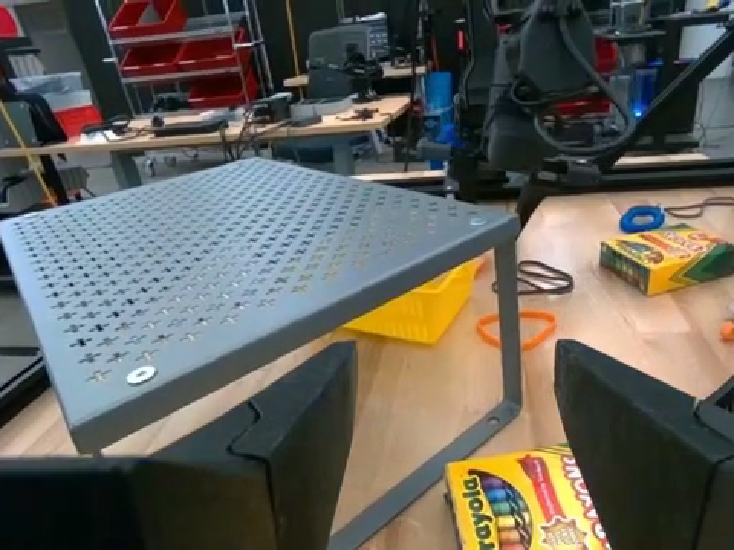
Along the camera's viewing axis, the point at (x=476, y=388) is 0.345 m out.
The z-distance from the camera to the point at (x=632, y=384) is 0.076 m.
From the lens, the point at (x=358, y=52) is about 2.504 m away.
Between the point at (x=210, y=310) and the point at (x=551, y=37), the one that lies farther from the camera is the point at (x=551, y=37).
